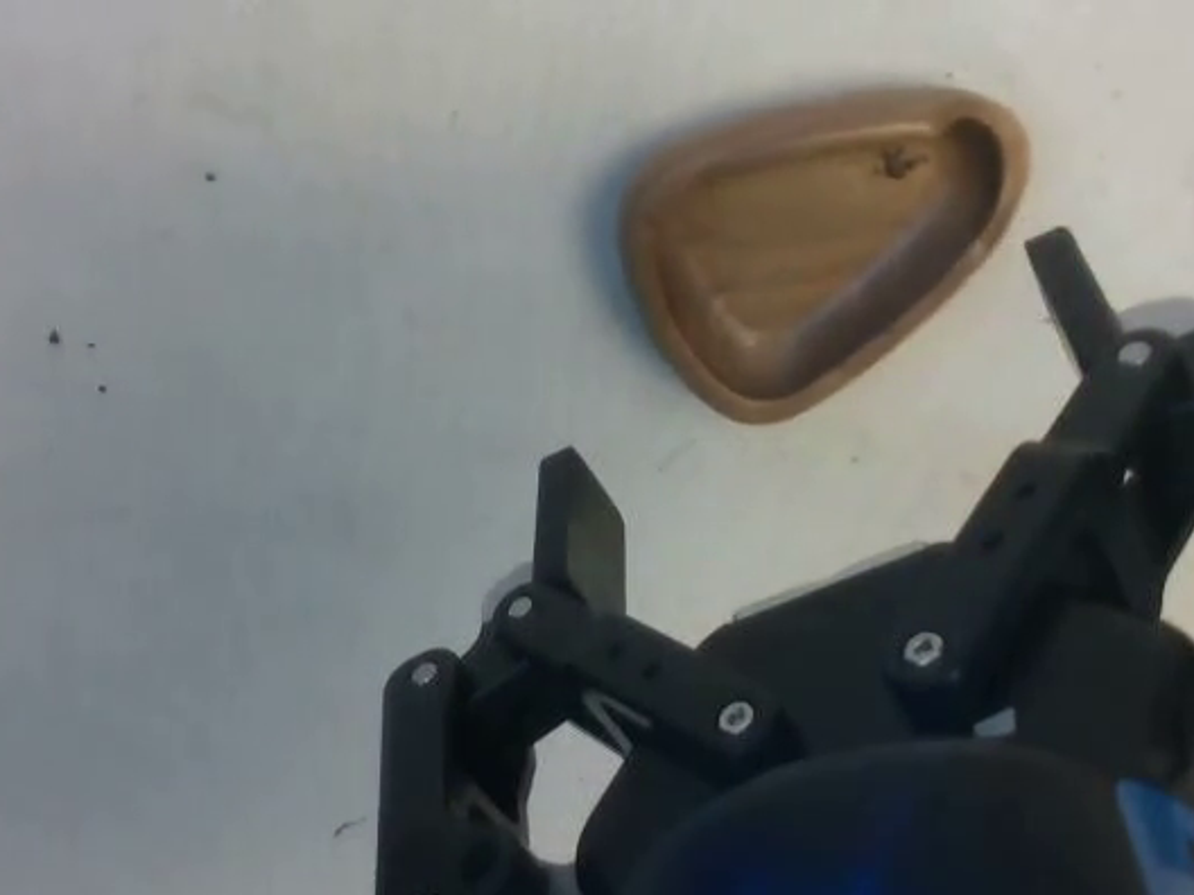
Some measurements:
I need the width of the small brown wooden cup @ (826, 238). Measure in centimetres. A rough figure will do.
9
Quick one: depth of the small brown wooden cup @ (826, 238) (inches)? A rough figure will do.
13
